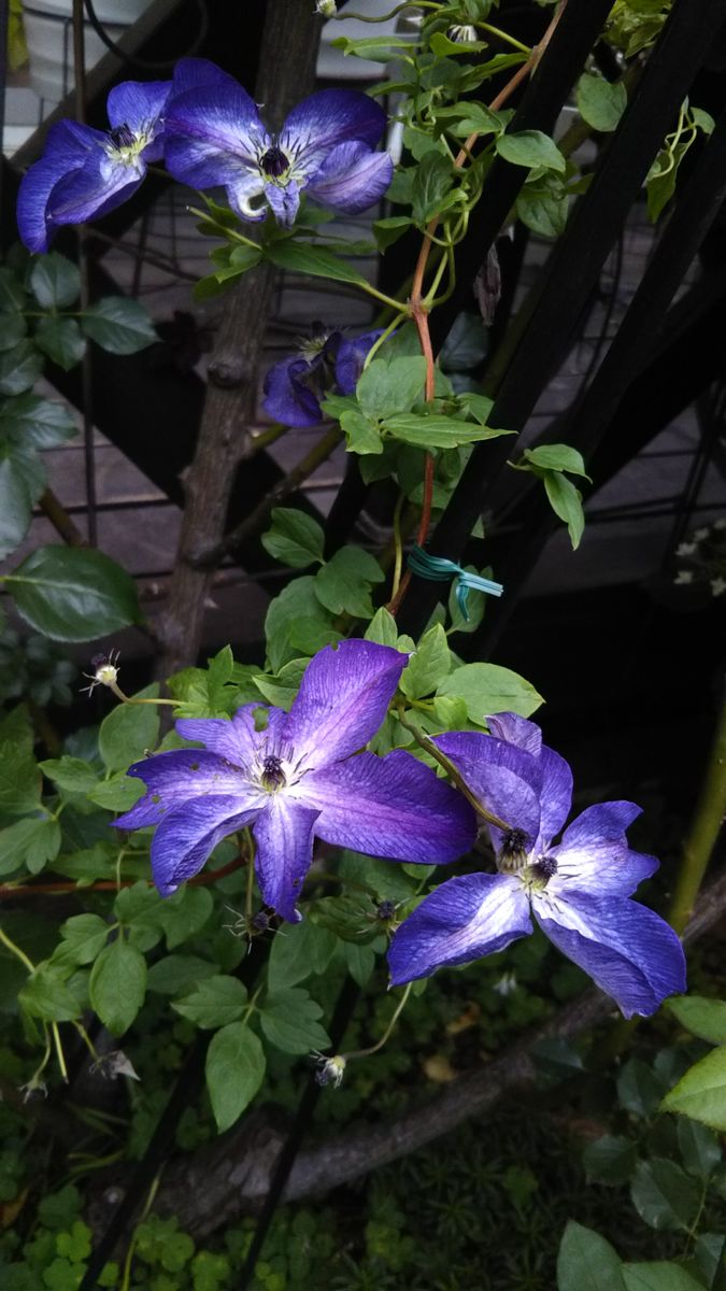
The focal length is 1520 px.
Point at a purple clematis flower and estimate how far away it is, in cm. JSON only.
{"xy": [299, 782], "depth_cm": 38.1}
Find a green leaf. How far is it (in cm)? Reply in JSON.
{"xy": [232, 1072], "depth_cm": 50.2}
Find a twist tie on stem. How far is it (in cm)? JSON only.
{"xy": [451, 573], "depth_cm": 44.3}
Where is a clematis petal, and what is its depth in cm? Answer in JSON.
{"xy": [389, 808], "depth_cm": 37.3}
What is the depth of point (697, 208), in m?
0.408
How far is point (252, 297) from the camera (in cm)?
57.1
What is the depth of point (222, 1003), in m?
0.531
